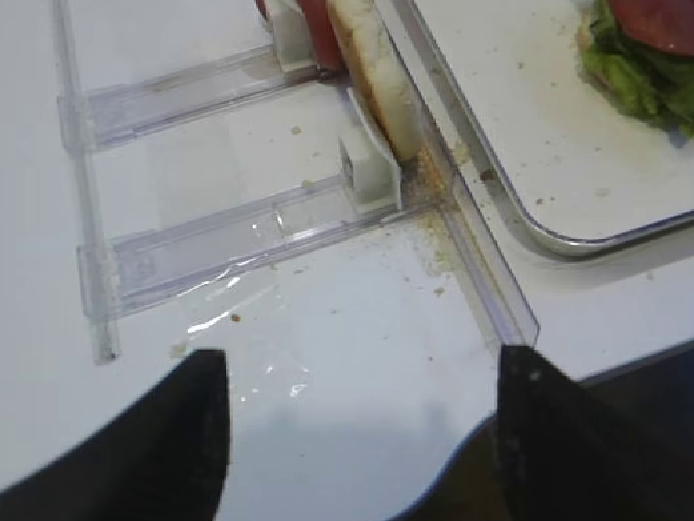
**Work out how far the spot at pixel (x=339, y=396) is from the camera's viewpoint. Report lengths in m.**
0.277

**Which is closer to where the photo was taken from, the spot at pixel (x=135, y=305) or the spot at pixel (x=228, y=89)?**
spot at pixel (x=135, y=305)

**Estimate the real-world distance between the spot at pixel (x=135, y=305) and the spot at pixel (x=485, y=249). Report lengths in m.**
0.165

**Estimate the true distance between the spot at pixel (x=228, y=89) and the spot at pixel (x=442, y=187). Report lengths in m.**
0.136

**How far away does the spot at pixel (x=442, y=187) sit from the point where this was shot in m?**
0.320

